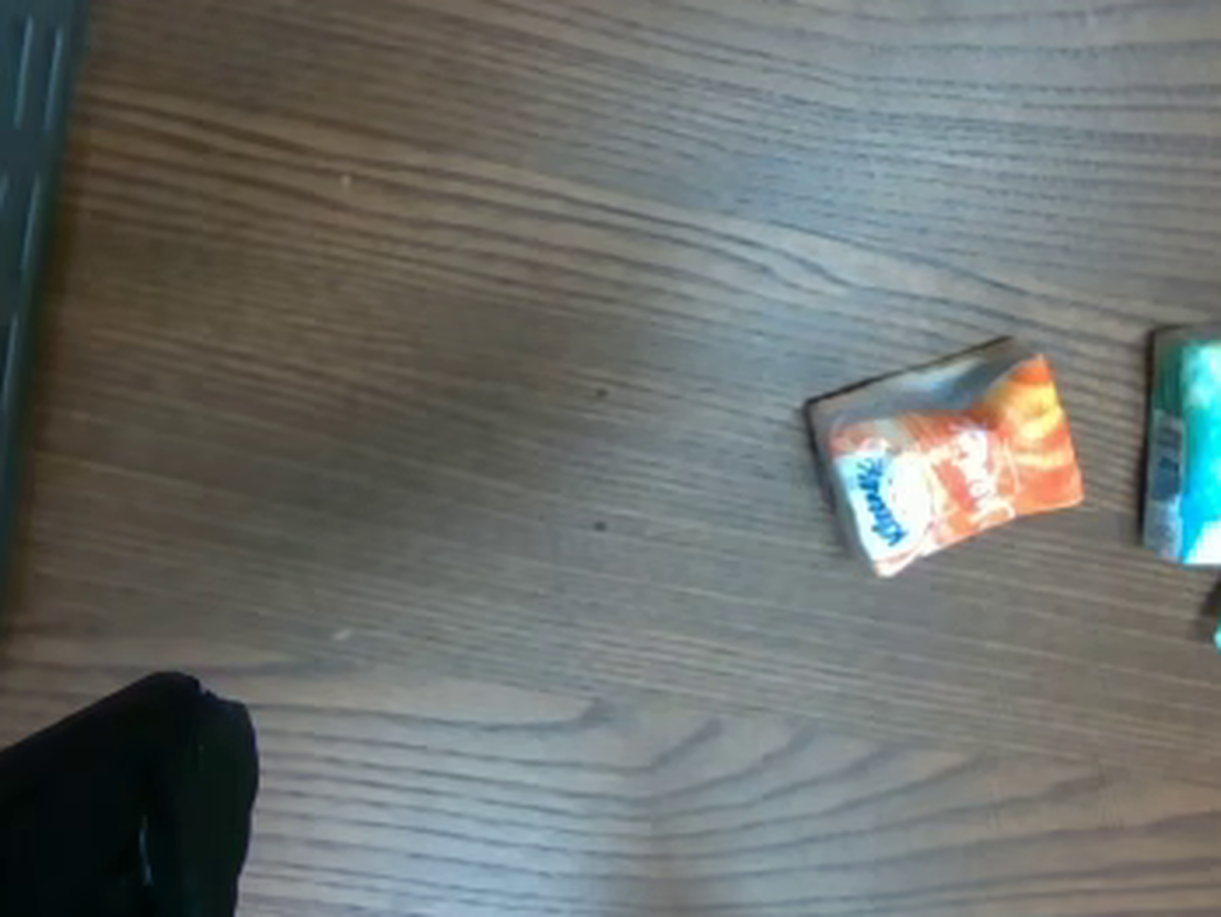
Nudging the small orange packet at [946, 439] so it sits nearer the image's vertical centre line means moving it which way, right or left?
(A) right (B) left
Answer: B
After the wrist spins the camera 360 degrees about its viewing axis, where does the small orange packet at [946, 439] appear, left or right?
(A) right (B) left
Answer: A
